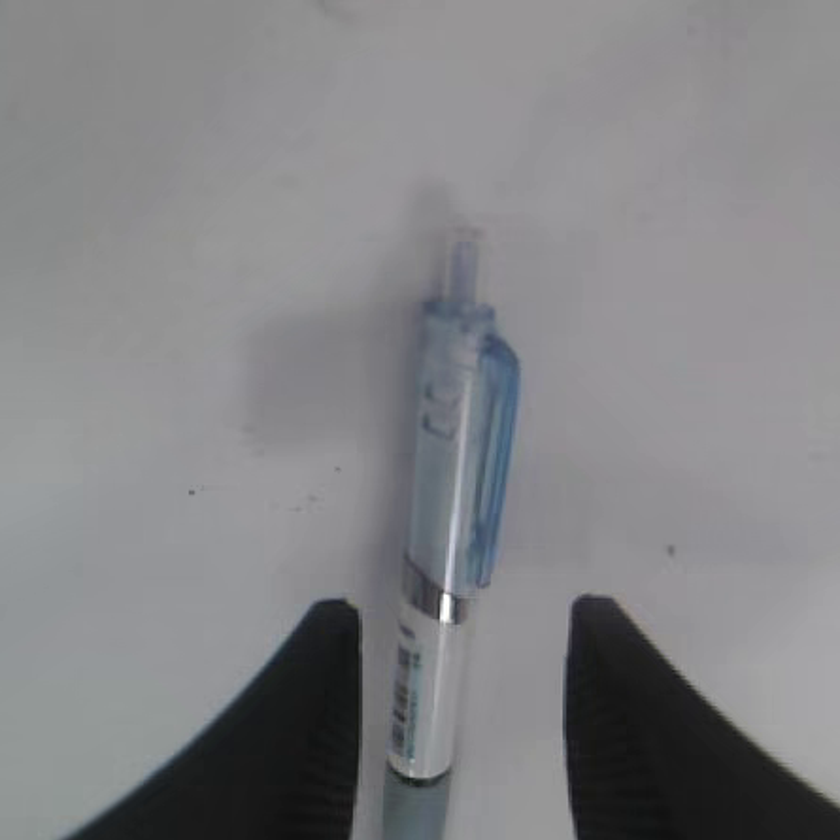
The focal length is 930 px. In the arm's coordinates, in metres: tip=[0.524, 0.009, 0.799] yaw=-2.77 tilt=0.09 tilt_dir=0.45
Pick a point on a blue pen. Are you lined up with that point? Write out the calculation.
Blue pen: at (450, 548)
Going straight down, the gripper lands at: (477, 552)
Error right in the picture ≈ -0.004 m
Error up in the picture ≈ 0.001 m
Picture right, in the arm's axes = (cos(yaw), sin(yaw)) = (cos(-2.77), sin(-2.77)) = (-0.932, -0.363)
Picture up, in the arm's axes = (-sin(yaw), cos(yaw)) = (0.363, -0.932)
Move = error right × picture right + error up × picture up = -0.004 × (-0.932, -0.363) + 0.001 × (0.363, -0.932) = (0.004, 0.001) m
Target = tip + move = (0.524, 0.009) + (0.004, 0.001) = (0.528, 0.010) m
Distance to move = √(0.004² + 0.001²) = 0.004 m
Lined up (within 0.02 m)? 0.004 < 0.02, so yes
